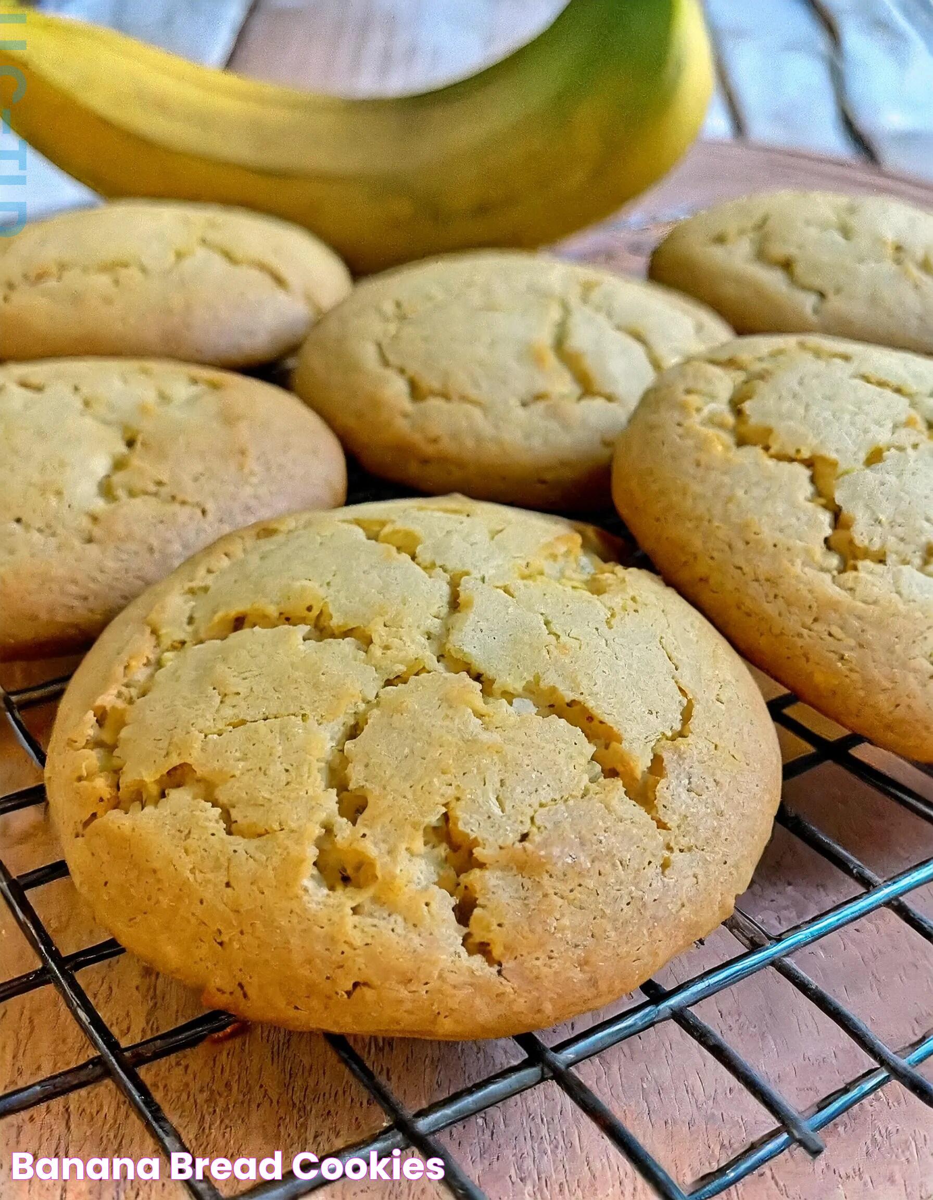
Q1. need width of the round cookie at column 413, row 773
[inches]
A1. 2.9

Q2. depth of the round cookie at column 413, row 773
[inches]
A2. 6.4

